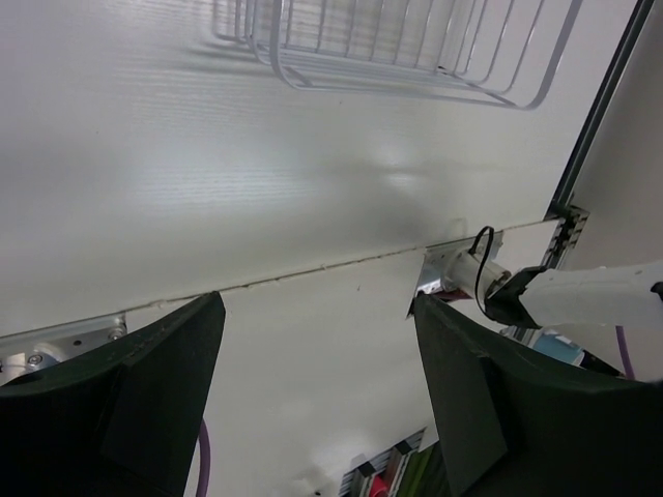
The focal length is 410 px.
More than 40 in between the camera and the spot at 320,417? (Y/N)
N
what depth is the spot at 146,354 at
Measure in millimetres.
Around 87 mm.
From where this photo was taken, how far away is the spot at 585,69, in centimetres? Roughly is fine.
I'd say 64 cm.
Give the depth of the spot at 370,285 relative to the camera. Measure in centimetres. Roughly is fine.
Approximately 57 cm.
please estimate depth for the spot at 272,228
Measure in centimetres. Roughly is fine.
It's 43 cm away.
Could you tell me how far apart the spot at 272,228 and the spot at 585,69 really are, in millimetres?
Looks like 569 mm.
